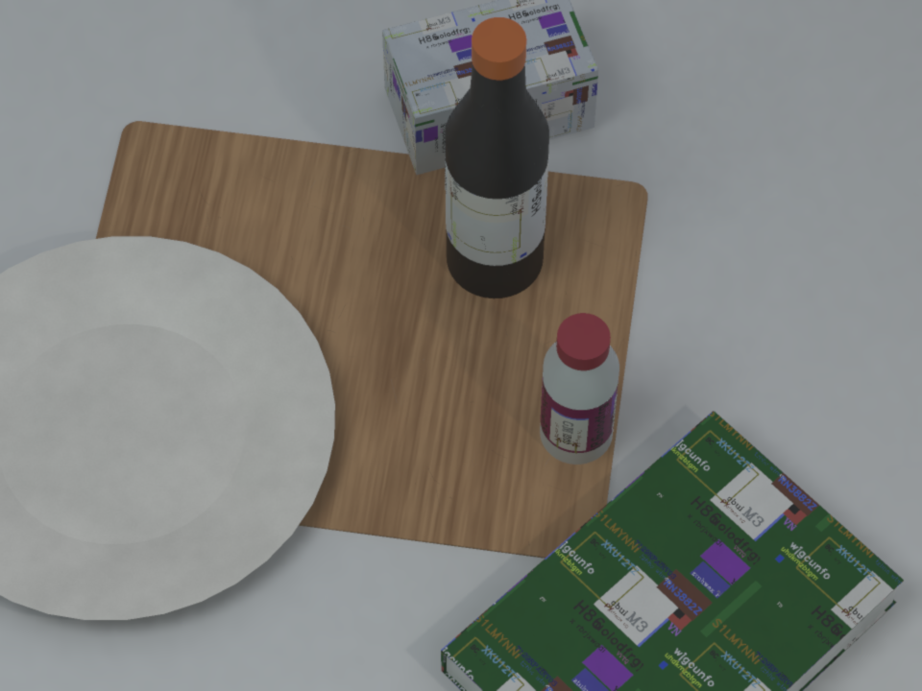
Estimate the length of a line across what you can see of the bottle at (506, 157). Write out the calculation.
Physical size ≈ 5.9 cm
Edge pixels: (445, 157), (547, 157)
Apparent size = 547 - 445 = 102 px
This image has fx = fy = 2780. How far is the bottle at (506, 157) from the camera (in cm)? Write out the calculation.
Distance = focal length · physical size / apparent size = 2780 · 5.9 / 102 = 160.8 cm
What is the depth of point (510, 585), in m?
1.610
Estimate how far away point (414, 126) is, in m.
1.697
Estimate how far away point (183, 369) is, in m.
1.672
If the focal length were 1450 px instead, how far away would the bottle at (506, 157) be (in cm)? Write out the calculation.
Distance = focal length · physical size / apparent size = 1450 · 5.9 / 102 = 83.9 cm
